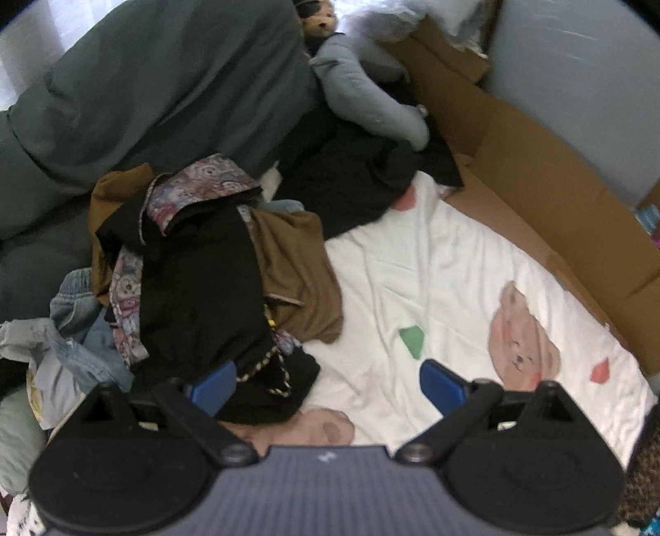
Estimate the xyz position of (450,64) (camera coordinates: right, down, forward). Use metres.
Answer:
(0.283, -0.512, 0.499)

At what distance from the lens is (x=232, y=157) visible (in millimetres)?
466

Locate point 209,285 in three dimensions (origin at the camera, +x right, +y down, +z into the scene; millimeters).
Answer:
(-139, -10, 357)

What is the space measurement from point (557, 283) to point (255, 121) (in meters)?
0.653

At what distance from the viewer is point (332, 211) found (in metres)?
0.495

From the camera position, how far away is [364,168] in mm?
476

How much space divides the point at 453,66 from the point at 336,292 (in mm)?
575

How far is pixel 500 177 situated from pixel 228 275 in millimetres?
630

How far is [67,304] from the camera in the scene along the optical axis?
0.324 meters

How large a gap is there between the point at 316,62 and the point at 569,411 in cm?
60.2

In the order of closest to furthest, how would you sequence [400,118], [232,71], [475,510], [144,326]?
[475,510], [144,326], [232,71], [400,118]

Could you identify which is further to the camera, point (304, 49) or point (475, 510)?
point (304, 49)

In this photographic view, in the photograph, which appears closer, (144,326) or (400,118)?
(144,326)

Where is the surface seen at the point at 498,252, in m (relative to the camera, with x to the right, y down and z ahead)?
(0.332, -0.077, 0.510)

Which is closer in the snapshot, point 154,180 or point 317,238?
point 154,180

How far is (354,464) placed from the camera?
57 millimetres

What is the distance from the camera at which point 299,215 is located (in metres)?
0.484

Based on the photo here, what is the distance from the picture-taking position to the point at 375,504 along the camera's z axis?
45 millimetres

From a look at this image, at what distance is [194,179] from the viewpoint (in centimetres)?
37.9

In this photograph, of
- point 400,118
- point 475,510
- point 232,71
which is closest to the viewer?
point 475,510

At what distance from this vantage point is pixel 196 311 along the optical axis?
33.9 cm

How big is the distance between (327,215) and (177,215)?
246 mm

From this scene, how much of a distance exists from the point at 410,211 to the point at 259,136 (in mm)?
299
